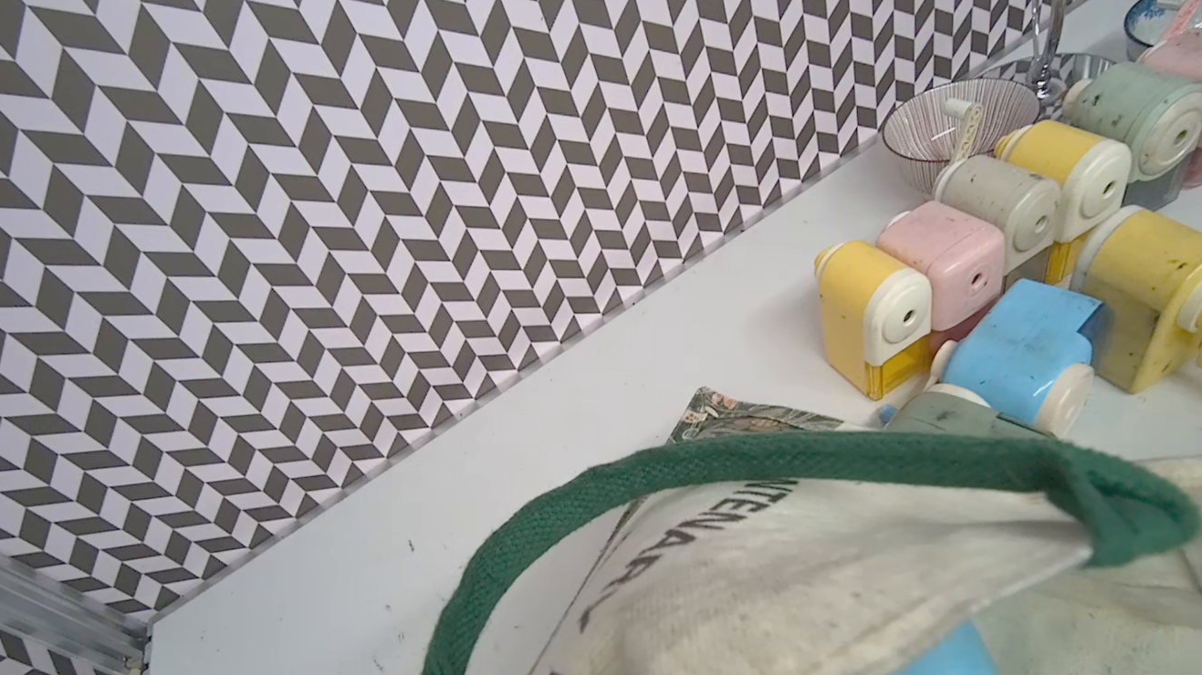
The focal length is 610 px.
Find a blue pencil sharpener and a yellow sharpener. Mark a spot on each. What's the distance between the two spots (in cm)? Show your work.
Blue pencil sharpener: pixel (1027, 352), depth ≈ 35.7 cm
Yellow sharpener: pixel (1173, 284), depth ≈ 34.5 cm
Offset in the image plane ≈ 8.3 cm
Depth offset = 35.7 - 34.5 = 1.2 cm
Straight-line distance = sqrt(offset in the image plane^2 + depth offset^2) = sqrt(8.3^2 + 1.2^2) = 8.4 cm
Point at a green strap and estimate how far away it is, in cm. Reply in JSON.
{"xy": [1088, 482], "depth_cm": 9.4}
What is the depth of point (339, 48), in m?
0.43
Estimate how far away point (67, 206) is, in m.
0.41
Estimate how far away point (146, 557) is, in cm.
56.4
